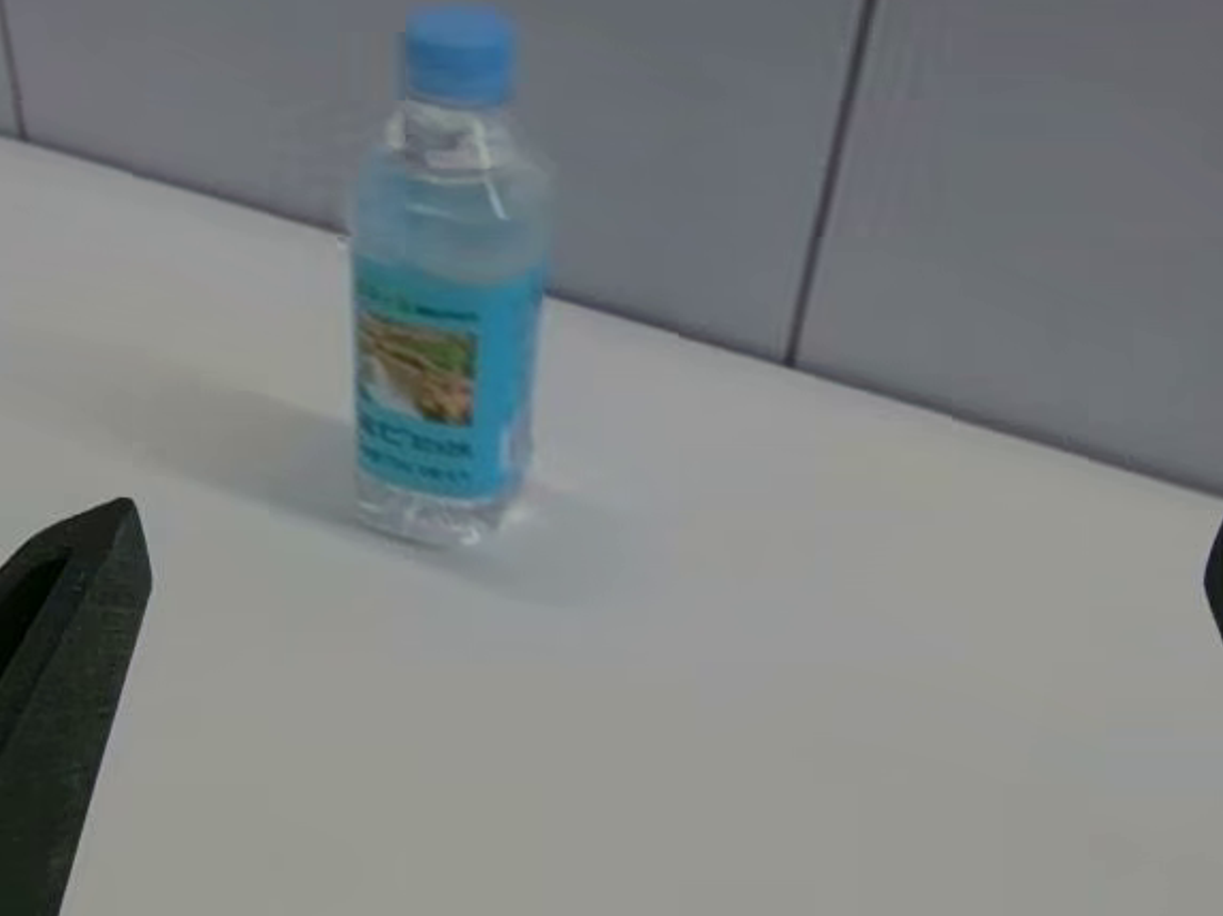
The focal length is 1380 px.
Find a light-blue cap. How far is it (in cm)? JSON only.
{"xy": [462, 37], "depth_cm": 37.5}
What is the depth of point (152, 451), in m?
0.51
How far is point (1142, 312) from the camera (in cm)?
50.4
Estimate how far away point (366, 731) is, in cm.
41.8
